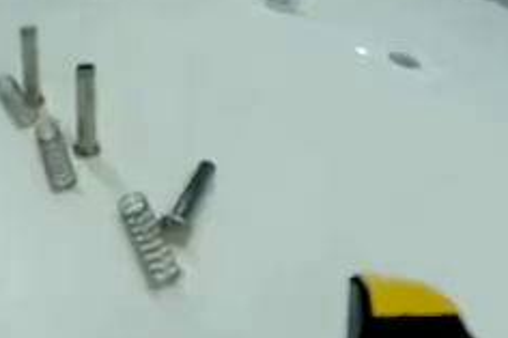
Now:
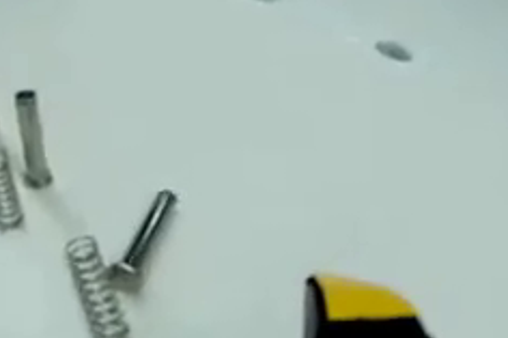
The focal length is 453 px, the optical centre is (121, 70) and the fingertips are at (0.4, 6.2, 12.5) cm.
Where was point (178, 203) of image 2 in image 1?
[216, 173]
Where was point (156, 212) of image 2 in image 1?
[198, 177]
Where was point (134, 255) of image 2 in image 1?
[181, 210]
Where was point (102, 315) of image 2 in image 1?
[153, 262]
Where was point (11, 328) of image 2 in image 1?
[66, 275]
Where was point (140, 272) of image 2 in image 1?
[188, 225]
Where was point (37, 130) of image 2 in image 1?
[92, 103]
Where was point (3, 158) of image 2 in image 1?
[54, 130]
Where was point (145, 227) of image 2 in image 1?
[189, 188]
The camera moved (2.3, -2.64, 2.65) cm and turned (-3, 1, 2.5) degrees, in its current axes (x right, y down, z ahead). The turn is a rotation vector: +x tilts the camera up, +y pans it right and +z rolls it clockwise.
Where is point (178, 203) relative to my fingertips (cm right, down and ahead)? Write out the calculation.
Match in image 1: (216, 173)
Lens distortion: small
Without the rotation = (216, 173) rotated by (3, -1, -2.5) degrees = (211, 144)
Shift in y = 144 - 203 = -59 px
Pixels from centre = 144 - 70 = 74 px
Depth = (focal length * move down - pixels from centre * move ahead) / shift = (453 * (-2.64) - 74 * 2.65) / (-59) = (-1195.92 - 196.1) / (-59) = -1392.02 / (-59) = 23.6 cm
Right of the camera: about 3.1 cm
Down from the camera: about 7.2 cm
Offset = (right, down, depth) - fingertips = (3.1, 7.2, 23.6) - (0.4, 6.2, 12.5) = (2.7, 1.0, 11.1) cm
Would closing now pinch that exact spot? no
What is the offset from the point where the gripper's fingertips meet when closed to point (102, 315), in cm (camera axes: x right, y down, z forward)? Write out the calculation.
Match in image 1: (153, 262)
Lens distortion: too large to triangulate
Depth: about 17.2 cm
Right of the camera: about -0.8 cm
Down from the camera: about 10.4 cm
Offset = (right, down, depth) - fingertips = (-0.8, 10.4, 17.2) - (0.4, 6.2, 12.5) = (-1.2, 4.2, 4.7) cm
Would closing now pinch that exact spot? no
